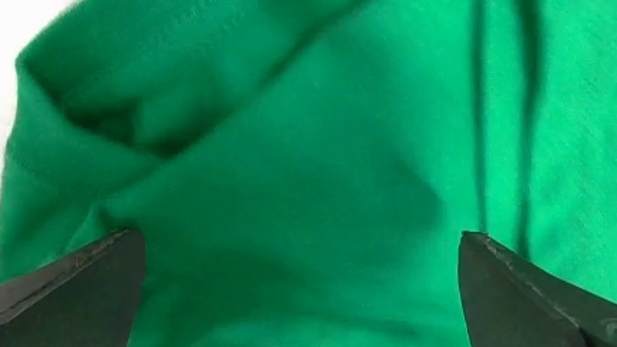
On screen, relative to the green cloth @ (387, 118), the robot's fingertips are lower.
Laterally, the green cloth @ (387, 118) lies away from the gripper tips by 2.4 cm right.
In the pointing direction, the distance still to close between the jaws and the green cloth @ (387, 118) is 2.8 cm.
